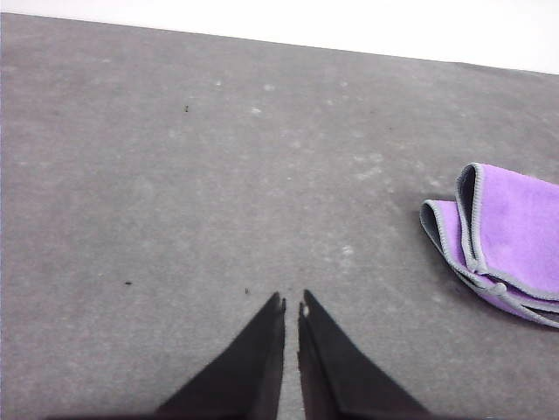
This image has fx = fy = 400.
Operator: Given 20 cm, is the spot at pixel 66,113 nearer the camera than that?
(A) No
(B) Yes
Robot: (A)
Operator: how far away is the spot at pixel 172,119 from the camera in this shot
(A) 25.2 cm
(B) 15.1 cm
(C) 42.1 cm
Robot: (C)
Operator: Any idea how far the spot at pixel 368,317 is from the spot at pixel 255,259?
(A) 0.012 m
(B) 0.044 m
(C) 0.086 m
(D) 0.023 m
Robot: (C)
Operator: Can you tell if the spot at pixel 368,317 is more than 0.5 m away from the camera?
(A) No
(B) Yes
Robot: (A)
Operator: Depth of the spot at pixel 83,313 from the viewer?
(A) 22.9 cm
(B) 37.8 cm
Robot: (A)
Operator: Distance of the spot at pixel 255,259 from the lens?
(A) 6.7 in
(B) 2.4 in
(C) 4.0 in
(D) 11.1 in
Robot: (D)
